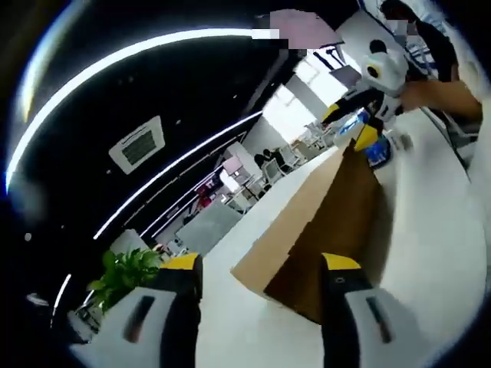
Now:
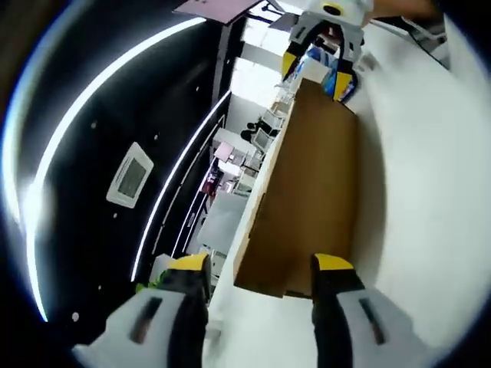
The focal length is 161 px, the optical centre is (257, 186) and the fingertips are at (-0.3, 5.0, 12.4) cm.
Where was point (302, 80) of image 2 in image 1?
[351, 139]
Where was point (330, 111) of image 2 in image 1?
[360, 173]
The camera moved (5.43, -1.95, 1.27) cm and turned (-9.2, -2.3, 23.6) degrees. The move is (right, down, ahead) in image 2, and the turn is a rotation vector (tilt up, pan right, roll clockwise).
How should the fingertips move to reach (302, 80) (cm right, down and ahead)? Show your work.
In image 1: (351, 139)
Lens distortion: too large to triangulate
Depth ~ 20.5 cm
Right of the camera ~ 7.1 cm
Down from the camera ~ -16.6 cm
Offset = (right, down, depth) - fingertips = (7.1, -16.6, 20.5) - (-0.3, 5.0, 12.4) = (7.4, -21.6, 8.1) cm
Would the fingertips close on that exact spot? no
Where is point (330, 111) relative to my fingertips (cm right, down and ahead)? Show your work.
In image 1: (360, 173)
Lens distortion: too large to triangulate
Depth ~ 19.9 cm
Right of the camera ~ 10.6 cm
Down from the camera ~ -10.9 cm
Offset = (right, down, depth) - fingertips = (10.6, -10.9, 19.9) - (-0.3, 5.0, 12.4) = (10.9, -15.9, 7.5) cm
Would the fingertips close on that exact spot? no
